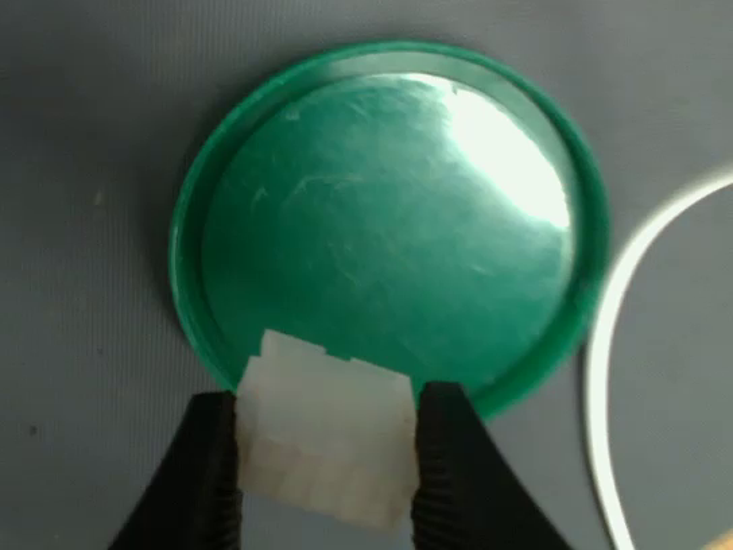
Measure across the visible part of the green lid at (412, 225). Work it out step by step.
Real size ≈ 8.8 cm
Endpoints: (176, 200), (608, 246)
Size in pixels = √((608 − 176)² + (246 − 200)²) = 434 px
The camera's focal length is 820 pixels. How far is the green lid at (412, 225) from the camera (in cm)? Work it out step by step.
Depth = focal length × real size ÷ size in pixels = 820 × 8.8 ÷ 434 = 16.6 cm
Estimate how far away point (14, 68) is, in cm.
15.6
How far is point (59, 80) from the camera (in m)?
0.16
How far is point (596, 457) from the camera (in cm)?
18.9
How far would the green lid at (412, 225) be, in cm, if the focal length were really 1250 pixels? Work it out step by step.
Depth = focal length × real size ÷ size in pixels = 1250 × 8.8 ÷ 434 = 25.3 cm
